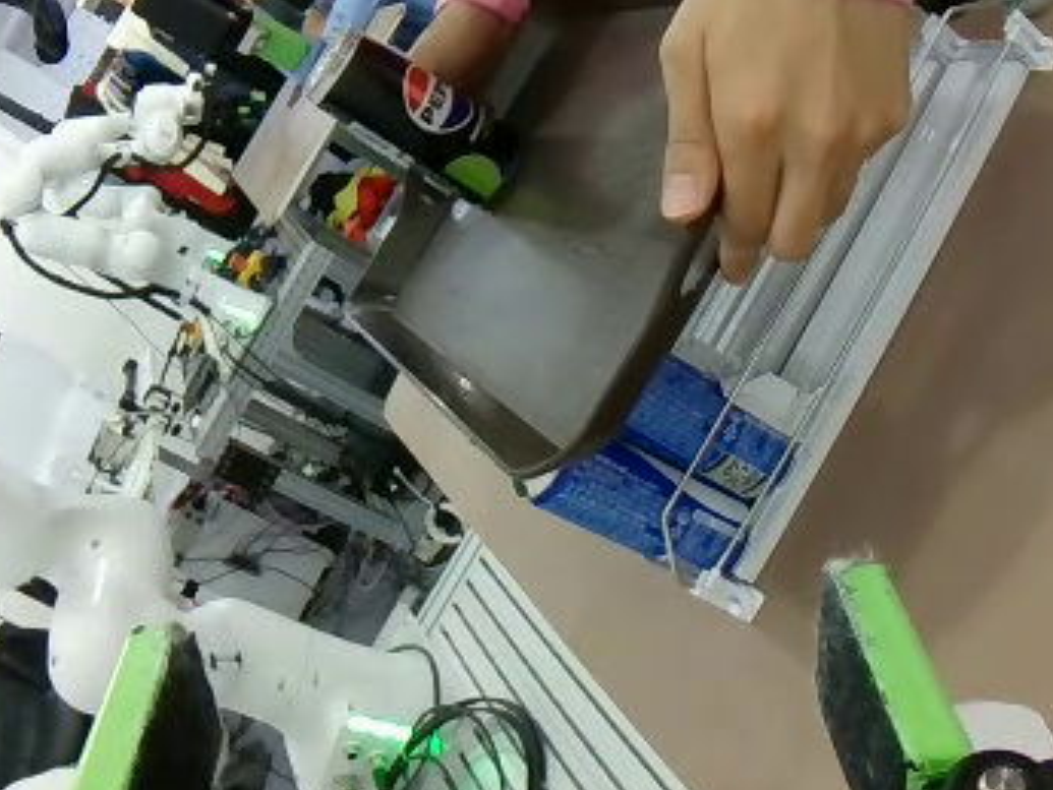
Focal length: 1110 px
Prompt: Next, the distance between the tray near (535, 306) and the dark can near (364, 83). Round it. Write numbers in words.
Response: Seven inches.

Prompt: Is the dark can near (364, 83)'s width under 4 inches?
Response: Yes.

